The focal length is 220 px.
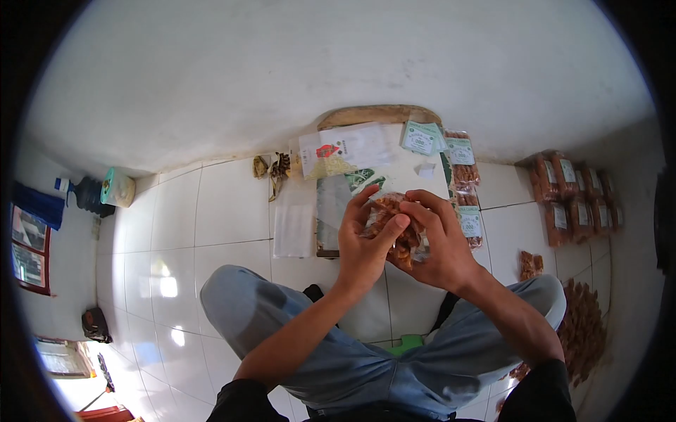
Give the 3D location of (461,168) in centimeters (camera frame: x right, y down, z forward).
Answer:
(38.3, -16.1, 60.0)

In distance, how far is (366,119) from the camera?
0.606m

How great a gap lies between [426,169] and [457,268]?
1.302 ft

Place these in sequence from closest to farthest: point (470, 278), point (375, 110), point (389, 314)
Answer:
point (470, 278) < point (375, 110) < point (389, 314)

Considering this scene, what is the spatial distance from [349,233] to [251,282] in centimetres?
19.5

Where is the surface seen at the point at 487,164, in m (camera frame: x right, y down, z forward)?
(0.634, -0.239, 0.759)

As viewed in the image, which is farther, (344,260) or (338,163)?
(338,163)

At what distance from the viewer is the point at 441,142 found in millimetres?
578

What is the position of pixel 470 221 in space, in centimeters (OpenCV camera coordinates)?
(40.2, 0.6, 58.4)

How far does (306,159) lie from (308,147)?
0.153ft

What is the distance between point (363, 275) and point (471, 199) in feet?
1.805

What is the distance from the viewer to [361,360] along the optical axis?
38.3 centimetres

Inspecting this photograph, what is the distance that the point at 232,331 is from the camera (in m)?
0.298

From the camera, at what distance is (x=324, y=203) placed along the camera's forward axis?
58.9 cm

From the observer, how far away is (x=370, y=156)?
0.594 meters

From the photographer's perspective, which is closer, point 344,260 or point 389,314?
point 344,260

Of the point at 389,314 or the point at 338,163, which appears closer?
the point at 338,163

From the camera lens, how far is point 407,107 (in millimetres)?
550

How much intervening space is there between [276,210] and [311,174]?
0.258 meters

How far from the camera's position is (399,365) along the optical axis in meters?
0.387

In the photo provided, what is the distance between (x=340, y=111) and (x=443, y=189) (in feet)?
1.230

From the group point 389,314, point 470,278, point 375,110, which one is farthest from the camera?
point 389,314

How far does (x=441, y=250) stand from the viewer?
22.9 cm
